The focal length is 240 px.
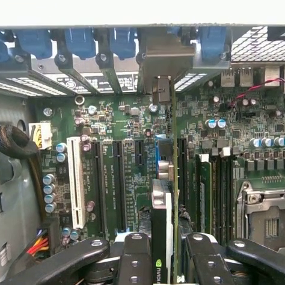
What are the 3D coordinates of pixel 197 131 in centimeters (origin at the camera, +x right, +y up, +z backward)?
(5.5, 1.0, -23.3)

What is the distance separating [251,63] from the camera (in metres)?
0.198

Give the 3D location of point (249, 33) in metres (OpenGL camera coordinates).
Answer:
(0.060, 0.061, -0.131)

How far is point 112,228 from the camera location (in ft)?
0.779

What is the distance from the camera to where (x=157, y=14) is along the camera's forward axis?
7.9 cm

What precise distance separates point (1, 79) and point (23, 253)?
0.135m

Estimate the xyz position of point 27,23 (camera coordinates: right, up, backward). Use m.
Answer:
(-0.038, 0.039, -0.079)

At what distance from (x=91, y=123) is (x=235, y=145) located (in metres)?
0.145

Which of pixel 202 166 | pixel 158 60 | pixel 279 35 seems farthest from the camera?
pixel 202 166

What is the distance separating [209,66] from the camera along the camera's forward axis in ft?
0.401

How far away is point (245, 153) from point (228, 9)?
184 millimetres

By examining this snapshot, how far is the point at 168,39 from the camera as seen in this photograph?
0.381 feet

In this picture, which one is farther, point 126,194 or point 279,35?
point 126,194

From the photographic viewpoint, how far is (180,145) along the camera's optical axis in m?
0.228

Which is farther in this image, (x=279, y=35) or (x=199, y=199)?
(x=199, y=199)

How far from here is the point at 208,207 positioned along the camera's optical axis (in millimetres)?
214

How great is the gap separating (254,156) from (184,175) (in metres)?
0.075

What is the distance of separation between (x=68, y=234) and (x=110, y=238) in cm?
4.2

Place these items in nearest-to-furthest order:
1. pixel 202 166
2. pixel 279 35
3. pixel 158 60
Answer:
pixel 279 35 → pixel 158 60 → pixel 202 166

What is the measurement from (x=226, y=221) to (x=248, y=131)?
0.094 m

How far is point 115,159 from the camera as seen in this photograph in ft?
0.747

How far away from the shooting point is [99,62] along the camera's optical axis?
0.396ft

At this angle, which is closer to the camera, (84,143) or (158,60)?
(158,60)
